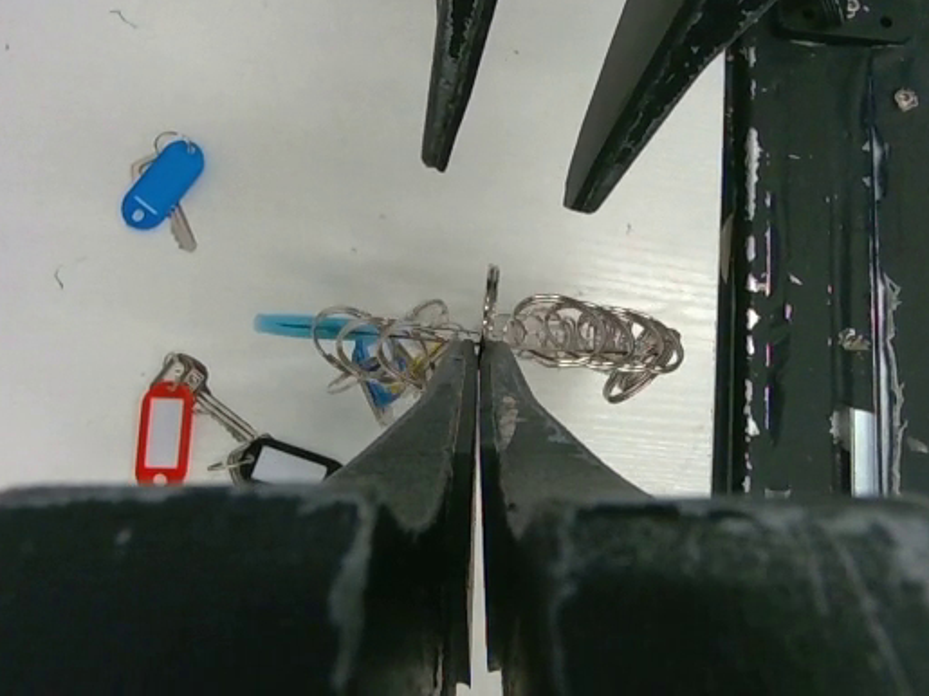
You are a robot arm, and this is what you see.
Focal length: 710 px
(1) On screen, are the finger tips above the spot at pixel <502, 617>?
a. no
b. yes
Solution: b
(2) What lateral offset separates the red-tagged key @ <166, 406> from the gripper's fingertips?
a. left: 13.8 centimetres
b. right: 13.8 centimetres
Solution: a
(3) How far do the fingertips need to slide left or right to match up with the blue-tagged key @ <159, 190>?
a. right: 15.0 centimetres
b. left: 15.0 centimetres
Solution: b
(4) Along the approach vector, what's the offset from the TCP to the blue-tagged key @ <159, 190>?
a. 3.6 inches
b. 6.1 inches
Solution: b
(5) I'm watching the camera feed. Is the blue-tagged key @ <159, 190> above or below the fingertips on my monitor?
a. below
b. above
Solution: b
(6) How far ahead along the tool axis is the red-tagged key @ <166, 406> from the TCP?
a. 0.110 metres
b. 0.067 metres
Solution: b
